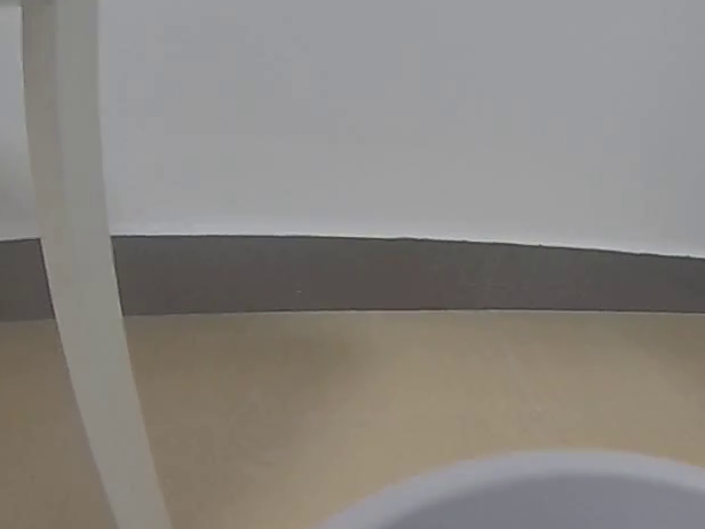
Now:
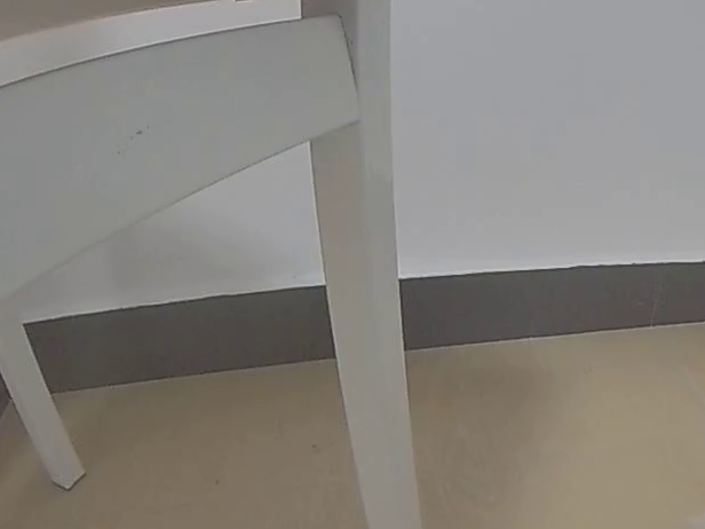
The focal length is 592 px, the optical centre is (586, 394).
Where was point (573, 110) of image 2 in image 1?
[401, 74]
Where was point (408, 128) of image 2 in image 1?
[230, 79]
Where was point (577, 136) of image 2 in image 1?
[404, 101]
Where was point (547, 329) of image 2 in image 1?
[370, 302]
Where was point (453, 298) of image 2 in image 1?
[268, 259]
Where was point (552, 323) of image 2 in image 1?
[374, 296]
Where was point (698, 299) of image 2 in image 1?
[533, 285]
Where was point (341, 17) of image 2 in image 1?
out of view
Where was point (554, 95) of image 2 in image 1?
[381, 57]
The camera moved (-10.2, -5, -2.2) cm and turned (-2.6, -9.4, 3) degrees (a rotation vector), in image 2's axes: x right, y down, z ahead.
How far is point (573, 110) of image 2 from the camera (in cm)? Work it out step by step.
Same point in image 1: (401, 74)
Lens distortion: too large to triangulate
Depth ≈ 57.2 cm
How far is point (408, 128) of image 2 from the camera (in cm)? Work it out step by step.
Same point in image 1: (230, 79)
Lens distortion: too large to triangulate
Depth ≈ 52.9 cm
